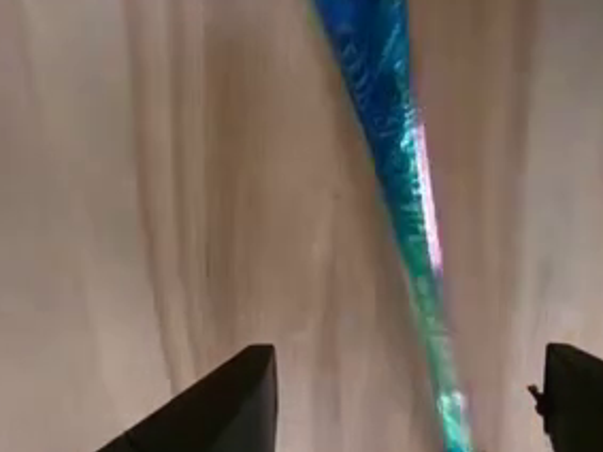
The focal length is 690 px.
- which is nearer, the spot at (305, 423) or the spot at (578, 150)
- the spot at (578, 150)
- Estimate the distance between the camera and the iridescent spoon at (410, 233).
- approx. 11.4 cm
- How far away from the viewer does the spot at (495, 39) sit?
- approx. 10.1 cm
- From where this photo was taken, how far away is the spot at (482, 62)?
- approx. 10.2 cm
